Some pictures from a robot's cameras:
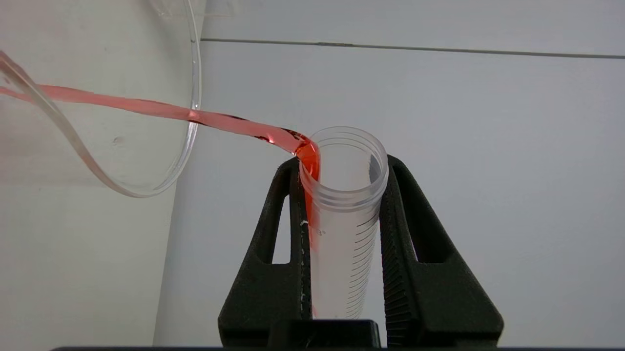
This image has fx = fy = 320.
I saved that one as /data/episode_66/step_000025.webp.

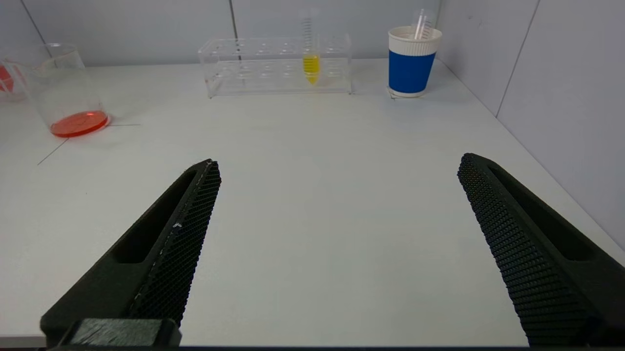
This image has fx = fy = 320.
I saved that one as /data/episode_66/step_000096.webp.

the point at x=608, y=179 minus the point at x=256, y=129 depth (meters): -0.160
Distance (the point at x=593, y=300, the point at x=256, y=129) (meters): 0.402
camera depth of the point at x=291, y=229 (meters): 0.284
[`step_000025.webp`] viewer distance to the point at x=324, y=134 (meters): 0.168
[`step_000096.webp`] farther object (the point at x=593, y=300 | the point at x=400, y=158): point at x=400, y=158
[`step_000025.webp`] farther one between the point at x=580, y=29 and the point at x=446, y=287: point at x=580, y=29
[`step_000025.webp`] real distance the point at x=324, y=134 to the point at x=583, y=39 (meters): 0.443
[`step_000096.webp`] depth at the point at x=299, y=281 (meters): 0.242
